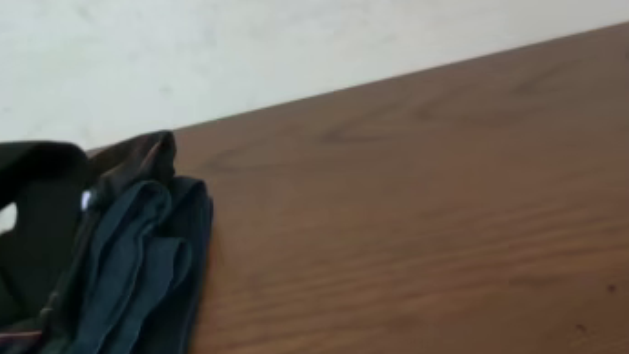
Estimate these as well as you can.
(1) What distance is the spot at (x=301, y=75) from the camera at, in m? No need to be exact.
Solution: ~0.63 m
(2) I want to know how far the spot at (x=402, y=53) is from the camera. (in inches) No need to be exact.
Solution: ~26 in
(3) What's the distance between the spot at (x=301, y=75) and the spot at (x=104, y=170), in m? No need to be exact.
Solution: ~0.31 m
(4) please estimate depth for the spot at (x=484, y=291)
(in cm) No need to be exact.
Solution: ~36 cm
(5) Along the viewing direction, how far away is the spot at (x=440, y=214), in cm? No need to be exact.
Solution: ~43 cm
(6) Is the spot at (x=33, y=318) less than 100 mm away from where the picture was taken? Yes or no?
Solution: No
